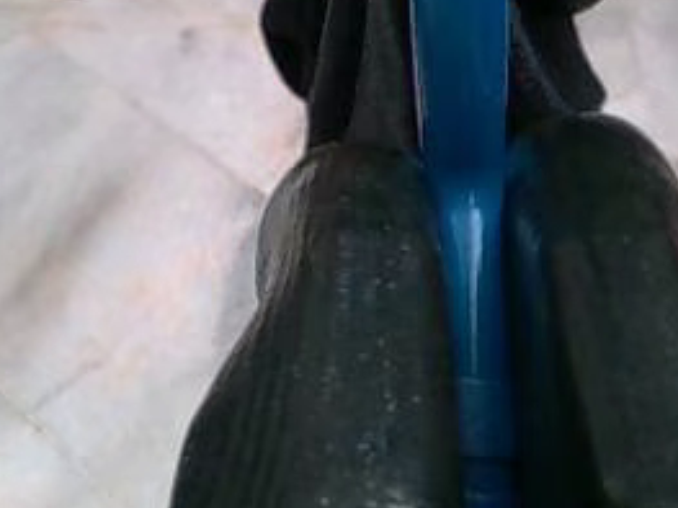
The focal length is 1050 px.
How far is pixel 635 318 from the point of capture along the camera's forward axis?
0.06 m

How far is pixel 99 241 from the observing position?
1074 millimetres

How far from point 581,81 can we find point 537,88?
0.053 feet

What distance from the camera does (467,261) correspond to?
0.08m

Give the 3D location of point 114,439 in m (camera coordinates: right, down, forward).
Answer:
(-0.192, 0.159, 0.939)

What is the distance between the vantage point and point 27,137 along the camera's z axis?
1.17m

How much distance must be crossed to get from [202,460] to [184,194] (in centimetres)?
105.4

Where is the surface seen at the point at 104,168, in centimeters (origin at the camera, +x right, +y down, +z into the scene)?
(-25.1, -9.3, 113.3)

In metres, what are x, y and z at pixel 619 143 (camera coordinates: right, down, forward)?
(0.022, -0.009, 0.080)

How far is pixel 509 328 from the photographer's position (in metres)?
0.08

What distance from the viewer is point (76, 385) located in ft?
3.20

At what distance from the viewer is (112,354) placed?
991 millimetres

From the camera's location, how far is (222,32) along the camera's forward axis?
49.48 inches

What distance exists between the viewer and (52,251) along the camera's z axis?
3.509 feet
